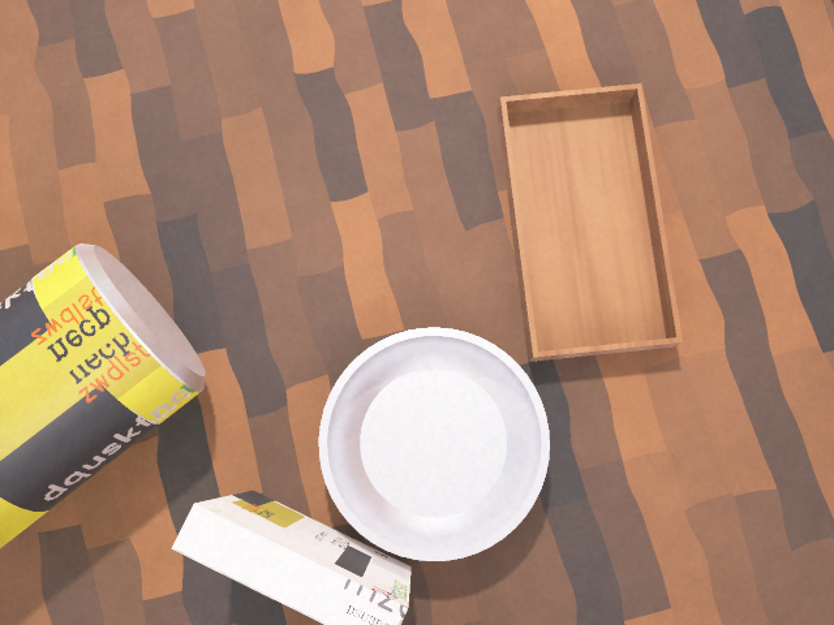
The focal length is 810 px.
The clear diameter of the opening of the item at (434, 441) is 8.6 cm.
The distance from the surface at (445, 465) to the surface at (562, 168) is 14.3 cm.
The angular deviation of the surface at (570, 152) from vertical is 90°.
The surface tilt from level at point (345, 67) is 0°.
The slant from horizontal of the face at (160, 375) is 53°.
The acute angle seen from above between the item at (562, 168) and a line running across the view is 84°.
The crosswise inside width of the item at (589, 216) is 5.8 cm.
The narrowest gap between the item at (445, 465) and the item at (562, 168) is 0.9 cm.
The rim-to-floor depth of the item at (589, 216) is 1.4 cm.
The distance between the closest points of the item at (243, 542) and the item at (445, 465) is 0.4 cm.
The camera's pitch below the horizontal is 80°.
